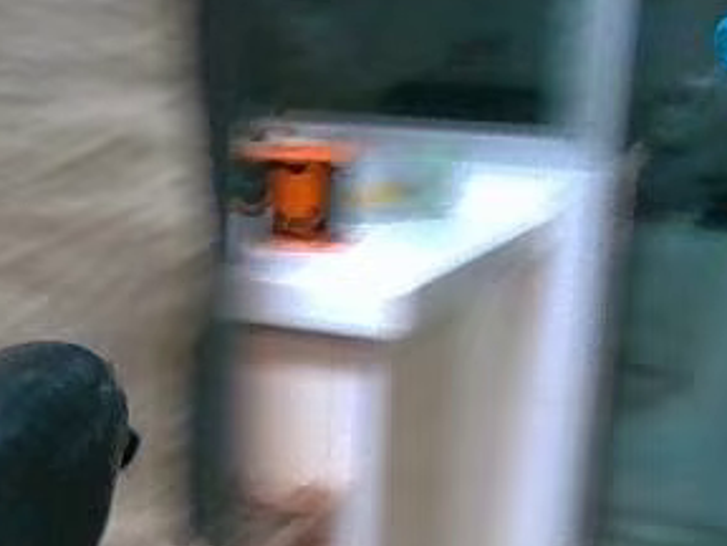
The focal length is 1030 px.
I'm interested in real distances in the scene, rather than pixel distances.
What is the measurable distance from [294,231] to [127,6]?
38.5cm

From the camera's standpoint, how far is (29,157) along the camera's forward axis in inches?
15.66

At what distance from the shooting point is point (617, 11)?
1.170 meters

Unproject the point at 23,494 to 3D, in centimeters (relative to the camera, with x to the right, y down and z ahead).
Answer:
(-2.5, 1.6, 7.5)

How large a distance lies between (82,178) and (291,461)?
14.05 inches

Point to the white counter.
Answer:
(400, 261)

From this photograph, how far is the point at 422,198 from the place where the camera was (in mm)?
1049

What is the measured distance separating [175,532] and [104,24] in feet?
0.861

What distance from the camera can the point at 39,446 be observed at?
0.258ft

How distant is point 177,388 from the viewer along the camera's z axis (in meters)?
0.529

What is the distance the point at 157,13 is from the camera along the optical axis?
0.483 metres

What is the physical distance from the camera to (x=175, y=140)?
1.649ft

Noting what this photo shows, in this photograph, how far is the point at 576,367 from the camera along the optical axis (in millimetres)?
1135

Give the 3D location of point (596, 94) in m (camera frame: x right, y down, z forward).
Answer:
(0.265, -0.202, 1.169)

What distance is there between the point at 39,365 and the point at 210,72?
0.461 m

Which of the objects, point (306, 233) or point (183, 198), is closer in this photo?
point (183, 198)

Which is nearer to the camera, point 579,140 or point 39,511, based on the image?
point 39,511

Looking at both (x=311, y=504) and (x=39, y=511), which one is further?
(x=311, y=504)
